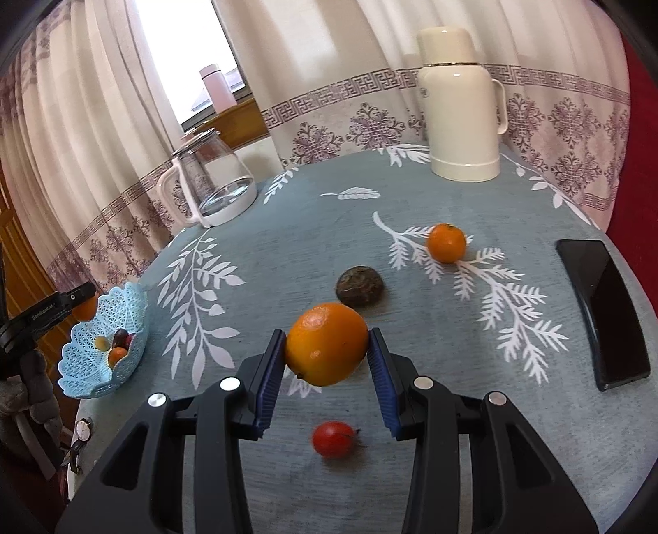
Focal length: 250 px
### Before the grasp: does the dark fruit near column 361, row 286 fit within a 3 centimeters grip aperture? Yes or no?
no

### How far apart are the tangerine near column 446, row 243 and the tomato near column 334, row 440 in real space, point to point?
approximately 18.7 centimeters

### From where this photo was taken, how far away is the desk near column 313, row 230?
approximately 34.3 centimeters

